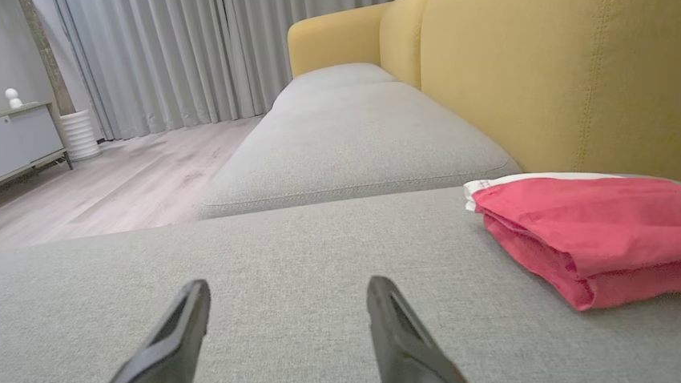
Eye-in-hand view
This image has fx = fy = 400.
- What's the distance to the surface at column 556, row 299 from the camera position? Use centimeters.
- around 26 centimeters
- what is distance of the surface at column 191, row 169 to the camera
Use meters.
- around 2.27 meters
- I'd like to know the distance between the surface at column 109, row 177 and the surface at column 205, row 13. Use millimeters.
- around 1861 millimeters
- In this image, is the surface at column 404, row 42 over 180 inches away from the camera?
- no
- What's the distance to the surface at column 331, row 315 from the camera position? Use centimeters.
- around 26 centimeters
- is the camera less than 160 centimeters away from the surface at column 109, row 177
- no
